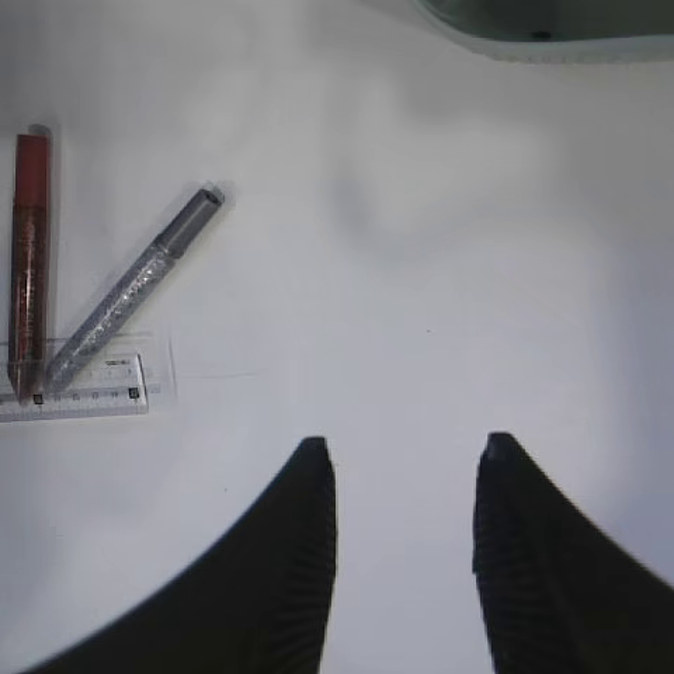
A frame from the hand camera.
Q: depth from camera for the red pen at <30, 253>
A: About 0.327 meters.
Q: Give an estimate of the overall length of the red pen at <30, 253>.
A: 0.124 meters or so.
